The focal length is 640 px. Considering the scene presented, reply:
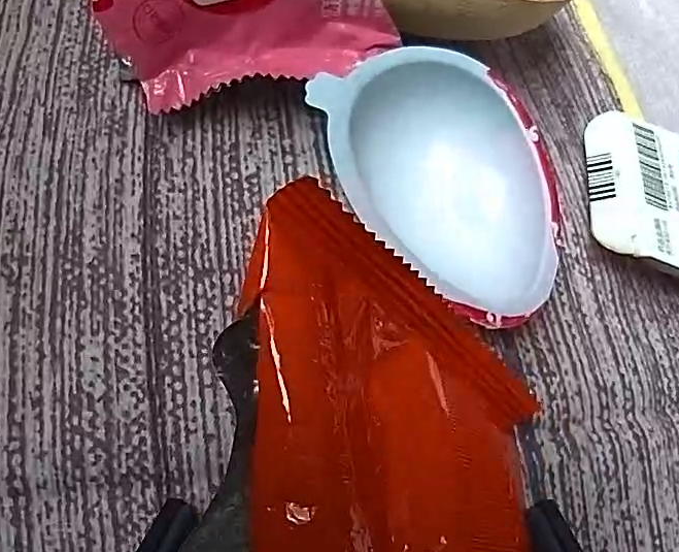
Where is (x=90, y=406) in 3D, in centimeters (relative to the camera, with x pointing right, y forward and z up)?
(-5.3, 12.5, -2.6)

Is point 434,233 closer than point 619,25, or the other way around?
point 434,233

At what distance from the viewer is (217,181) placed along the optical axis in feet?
0.520

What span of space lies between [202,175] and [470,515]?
0.348 ft

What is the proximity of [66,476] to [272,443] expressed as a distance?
56 mm

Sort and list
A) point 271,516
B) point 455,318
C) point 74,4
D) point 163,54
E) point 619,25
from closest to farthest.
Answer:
point 271,516
point 455,318
point 163,54
point 74,4
point 619,25

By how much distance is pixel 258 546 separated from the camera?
83 millimetres

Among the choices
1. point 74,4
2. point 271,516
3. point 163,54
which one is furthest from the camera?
point 74,4

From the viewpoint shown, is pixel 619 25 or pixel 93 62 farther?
pixel 619 25

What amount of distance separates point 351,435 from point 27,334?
8.0 centimetres

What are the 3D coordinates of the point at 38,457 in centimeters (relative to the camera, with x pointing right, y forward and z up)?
(-6.3, 11.7, -3.6)

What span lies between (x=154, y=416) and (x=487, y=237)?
0.292 ft

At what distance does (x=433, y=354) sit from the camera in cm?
10.5

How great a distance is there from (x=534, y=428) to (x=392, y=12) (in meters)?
0.114

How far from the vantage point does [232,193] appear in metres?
0.158

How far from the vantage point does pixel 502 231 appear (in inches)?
6.06

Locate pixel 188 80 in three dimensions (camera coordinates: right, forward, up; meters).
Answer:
(-0.038, 0.153, 0.050)

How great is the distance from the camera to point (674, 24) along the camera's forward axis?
0.270m

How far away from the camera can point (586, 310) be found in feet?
0.559

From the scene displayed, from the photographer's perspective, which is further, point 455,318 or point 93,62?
point 93,62

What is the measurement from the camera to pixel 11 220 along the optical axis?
0.139 meters

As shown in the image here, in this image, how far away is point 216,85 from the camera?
153 millimetres

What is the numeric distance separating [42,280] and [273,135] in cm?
7.2
